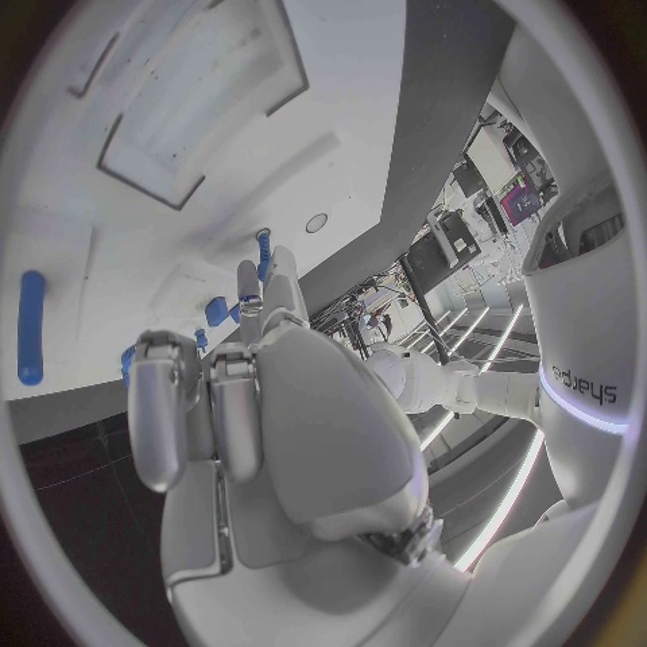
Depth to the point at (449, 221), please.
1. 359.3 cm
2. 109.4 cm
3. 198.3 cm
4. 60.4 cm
2.
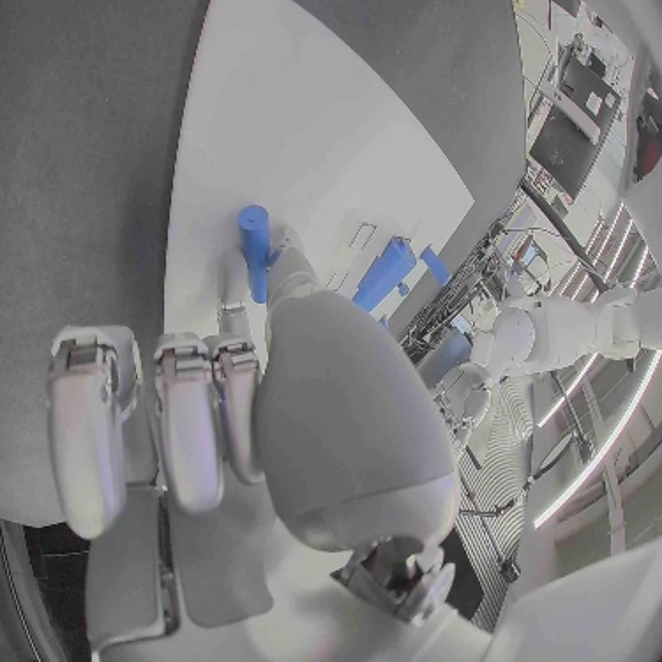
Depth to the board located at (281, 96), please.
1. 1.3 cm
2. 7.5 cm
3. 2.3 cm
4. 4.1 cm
2.
